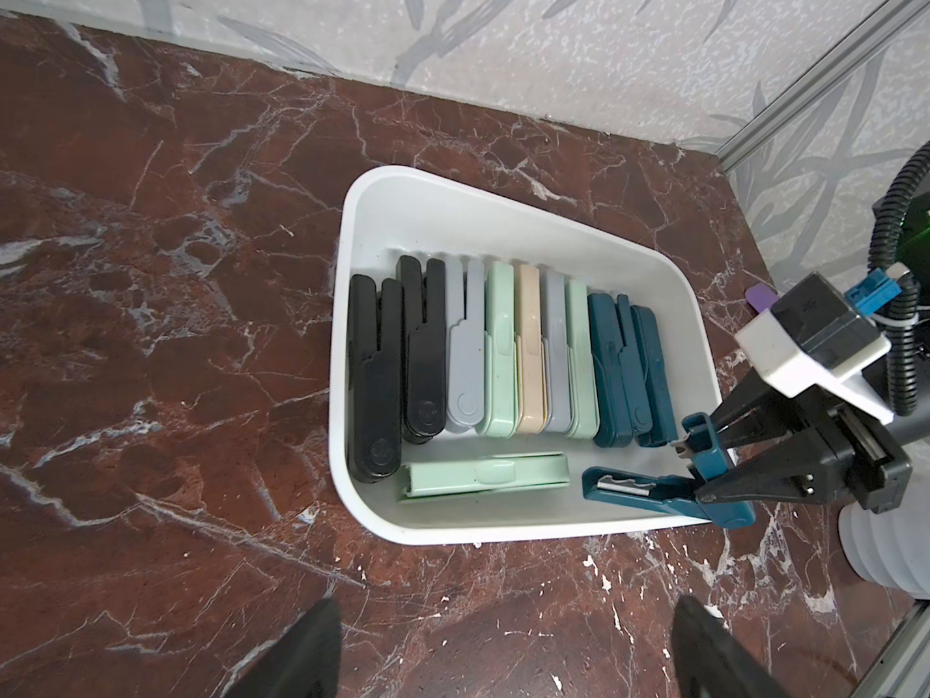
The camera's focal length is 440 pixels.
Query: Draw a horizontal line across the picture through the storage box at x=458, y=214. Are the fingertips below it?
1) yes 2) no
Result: 1
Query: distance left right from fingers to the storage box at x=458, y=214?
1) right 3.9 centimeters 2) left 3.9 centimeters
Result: 2
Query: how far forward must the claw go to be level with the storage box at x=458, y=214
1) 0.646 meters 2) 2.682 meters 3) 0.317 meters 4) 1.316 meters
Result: 3
